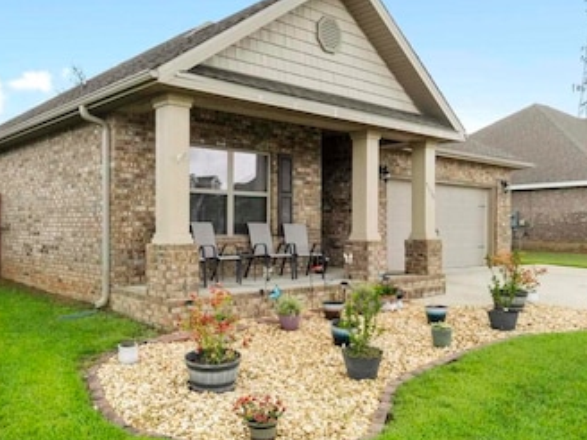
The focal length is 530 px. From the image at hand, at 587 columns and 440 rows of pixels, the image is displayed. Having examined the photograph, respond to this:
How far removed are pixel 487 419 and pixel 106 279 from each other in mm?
5530

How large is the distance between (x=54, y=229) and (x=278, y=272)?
4.15 m

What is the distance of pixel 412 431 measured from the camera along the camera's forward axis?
12.6 ft

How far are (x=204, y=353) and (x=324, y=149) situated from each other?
7946 mm

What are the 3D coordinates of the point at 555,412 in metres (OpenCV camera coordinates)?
(2.05, 1.54, 4.43)

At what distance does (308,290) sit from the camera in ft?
27.7

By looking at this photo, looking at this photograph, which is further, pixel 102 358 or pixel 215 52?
pixel 215 52

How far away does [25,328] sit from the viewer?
6.47 metres

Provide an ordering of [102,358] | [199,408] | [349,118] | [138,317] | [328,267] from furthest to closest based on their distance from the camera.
1. [328,267]
2. [349,118]
3. [138,317]
4. [102,358]
5. [199,408]

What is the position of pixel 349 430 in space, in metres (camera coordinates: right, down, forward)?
(0.40, 1.55, 3.92)

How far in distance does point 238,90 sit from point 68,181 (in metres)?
3.58

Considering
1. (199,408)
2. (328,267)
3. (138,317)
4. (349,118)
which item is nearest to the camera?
(199,408)

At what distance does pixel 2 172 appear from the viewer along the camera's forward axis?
11001 mm

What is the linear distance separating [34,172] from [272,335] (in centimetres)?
614

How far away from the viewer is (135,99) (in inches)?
282

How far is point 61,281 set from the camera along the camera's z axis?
890 cm

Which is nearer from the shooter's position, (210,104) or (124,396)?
(124,396)

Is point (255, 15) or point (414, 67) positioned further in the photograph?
point (414, 67)

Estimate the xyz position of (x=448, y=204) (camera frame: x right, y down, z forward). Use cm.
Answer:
(406, -39, 1479)

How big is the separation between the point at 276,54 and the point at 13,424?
6.47 m

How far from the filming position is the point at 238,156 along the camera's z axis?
30.8 ft

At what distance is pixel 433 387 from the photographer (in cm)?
489

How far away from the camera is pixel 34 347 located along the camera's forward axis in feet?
18.4
